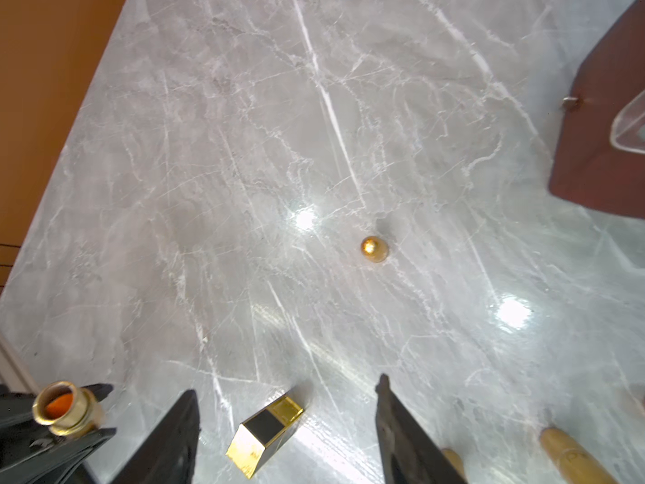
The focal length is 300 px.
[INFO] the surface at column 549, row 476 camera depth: 218 millimetres
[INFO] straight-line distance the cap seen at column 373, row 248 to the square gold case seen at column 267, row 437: 145 millimetres
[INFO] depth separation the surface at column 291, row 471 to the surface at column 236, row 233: 51 millimetres
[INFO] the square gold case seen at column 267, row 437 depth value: 210 millimetres
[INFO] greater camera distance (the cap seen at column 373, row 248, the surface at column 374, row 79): The surface at column 374, row 79
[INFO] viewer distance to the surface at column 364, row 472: 249 millimetres
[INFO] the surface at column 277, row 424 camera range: 231 millimetres
